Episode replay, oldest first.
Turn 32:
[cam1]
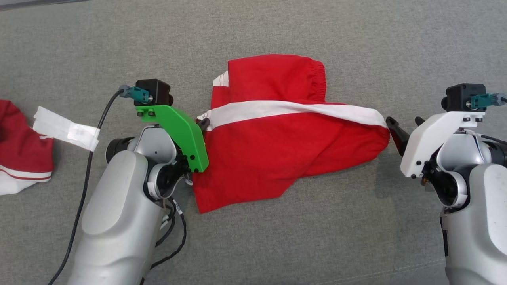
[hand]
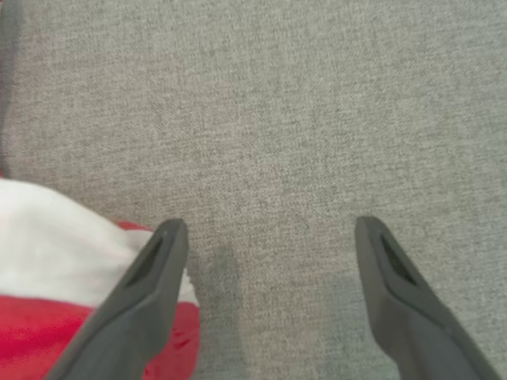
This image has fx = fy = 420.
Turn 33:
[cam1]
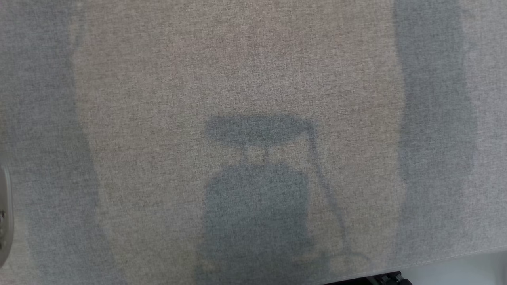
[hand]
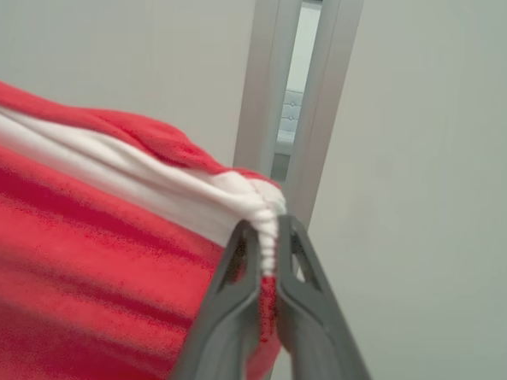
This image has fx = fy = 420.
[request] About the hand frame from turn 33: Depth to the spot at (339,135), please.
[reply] 38.4 cm
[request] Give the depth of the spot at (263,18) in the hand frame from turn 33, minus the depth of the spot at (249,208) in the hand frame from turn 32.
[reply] 22.1 cm
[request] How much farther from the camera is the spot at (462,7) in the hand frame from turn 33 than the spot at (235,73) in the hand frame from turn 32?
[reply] 19.0 cm
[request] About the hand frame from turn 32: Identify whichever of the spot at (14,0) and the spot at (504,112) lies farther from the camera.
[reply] the spot at (14,0)
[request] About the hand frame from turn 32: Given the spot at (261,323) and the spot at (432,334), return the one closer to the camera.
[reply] the spot at (432,334)
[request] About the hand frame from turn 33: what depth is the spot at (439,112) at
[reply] 36.7 cm
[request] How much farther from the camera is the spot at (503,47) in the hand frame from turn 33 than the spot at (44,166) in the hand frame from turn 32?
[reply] 19.7 cm
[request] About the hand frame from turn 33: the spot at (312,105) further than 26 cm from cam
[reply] yes
